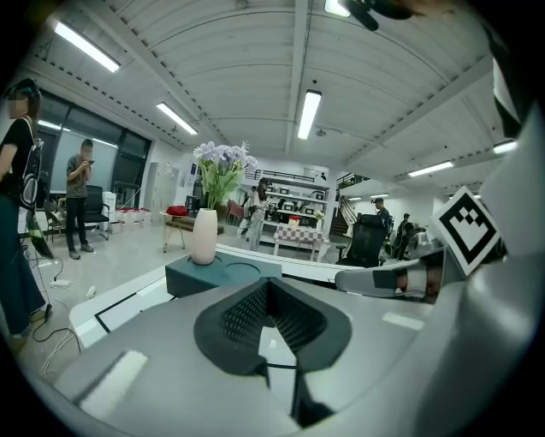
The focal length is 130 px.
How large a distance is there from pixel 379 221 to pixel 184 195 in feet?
17.571

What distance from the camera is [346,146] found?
2.823 metres

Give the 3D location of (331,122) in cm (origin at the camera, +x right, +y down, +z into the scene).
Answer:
(119.9, -192.0, 211.3)

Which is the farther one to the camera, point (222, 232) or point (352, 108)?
point (222, 232)

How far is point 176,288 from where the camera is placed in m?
0.213

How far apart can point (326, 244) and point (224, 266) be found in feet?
6.500

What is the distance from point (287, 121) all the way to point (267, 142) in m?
1.410

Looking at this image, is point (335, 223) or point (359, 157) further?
point (335, 223)

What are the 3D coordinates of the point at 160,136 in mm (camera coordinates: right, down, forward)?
(-3286, -2404, 2644)

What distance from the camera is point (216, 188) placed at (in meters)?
0.282

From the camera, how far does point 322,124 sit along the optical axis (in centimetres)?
223.9

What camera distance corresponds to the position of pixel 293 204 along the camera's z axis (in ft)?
11.592

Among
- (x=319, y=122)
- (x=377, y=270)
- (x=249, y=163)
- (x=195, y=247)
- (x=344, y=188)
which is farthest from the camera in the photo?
(x=344, y=188)

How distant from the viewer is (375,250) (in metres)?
1.512

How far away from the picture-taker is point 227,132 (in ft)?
9.896

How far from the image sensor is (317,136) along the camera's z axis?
2706 millimetres

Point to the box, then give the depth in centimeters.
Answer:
(223, 274), 24.4 centimeters

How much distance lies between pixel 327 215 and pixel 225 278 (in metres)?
3.933
